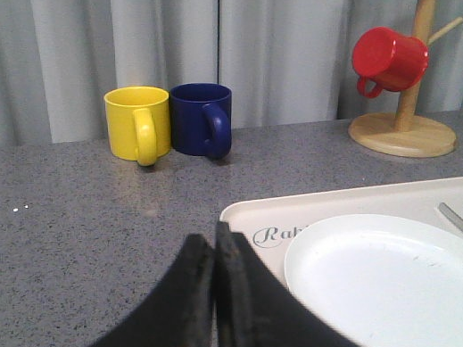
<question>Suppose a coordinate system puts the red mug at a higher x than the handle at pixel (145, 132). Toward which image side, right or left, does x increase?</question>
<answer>Right.</answer>
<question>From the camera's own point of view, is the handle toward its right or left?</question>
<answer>Left.</answer>
